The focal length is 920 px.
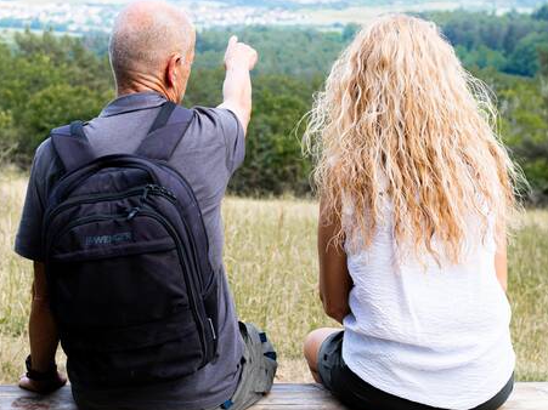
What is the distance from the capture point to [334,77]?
2.65 meters

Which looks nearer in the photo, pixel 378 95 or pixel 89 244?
pixel 89 244

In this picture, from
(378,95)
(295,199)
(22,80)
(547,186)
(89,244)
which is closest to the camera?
(89,244)

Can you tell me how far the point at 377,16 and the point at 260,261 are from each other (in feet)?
11.8

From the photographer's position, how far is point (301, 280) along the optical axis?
575 cm

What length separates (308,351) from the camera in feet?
9.87

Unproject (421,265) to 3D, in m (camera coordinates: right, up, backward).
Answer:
(0.39, -0.16, -2.47)

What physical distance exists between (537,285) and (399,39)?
4003 mm

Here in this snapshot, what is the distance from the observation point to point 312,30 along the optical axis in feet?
135

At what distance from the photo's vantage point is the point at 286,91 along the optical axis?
31123mm

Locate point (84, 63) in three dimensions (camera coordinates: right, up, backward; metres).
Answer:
(-11.59, 8.66, -56.08)

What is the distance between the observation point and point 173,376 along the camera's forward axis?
2335 millimetres

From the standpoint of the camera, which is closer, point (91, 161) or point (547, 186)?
point (91, 161)

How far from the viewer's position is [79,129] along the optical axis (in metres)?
2.30

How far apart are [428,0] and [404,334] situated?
44.4 metres

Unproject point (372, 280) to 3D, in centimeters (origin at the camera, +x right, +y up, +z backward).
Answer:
(27, -21, -253)

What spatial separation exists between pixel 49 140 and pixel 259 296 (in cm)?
319

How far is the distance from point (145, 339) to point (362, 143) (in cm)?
79

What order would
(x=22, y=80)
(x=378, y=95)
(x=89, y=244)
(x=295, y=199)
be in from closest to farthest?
(x=89, y=244), (x=378, y=95), (x=295, y=199), (x=22, y=80)

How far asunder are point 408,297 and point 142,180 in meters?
0.80

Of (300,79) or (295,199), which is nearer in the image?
(295,199)

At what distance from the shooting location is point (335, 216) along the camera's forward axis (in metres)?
2.54

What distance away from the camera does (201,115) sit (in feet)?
7.79
